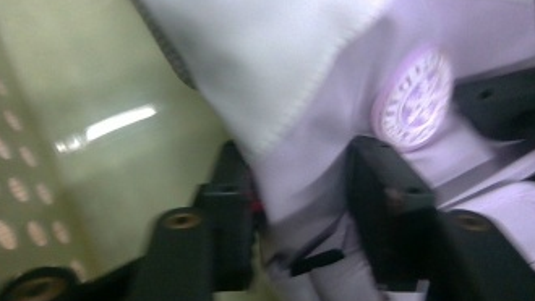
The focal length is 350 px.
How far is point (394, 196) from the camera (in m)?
0.069
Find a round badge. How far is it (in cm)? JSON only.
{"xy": [412, 99], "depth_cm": 8.3}
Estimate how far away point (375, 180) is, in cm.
7.6
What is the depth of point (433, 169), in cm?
9.0
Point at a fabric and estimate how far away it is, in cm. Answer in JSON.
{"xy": [310, 161], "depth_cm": 8.5}
